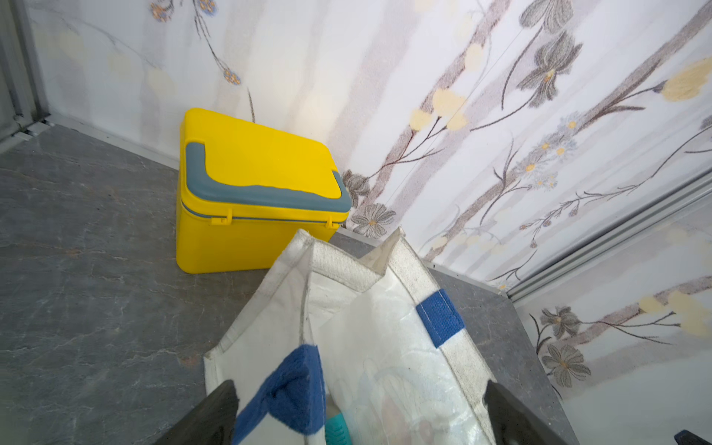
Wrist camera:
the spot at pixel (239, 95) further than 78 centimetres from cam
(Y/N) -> N
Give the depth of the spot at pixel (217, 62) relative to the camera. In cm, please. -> 36.8 centimetres
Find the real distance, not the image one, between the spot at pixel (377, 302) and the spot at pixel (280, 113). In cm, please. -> 34.0 centimetres
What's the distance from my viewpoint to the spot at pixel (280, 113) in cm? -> 42.7 centimetres
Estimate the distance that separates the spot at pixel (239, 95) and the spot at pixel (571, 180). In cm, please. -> 70.9 centimetres
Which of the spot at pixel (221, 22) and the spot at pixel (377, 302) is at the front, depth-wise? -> the spot at pixel (377, 302)
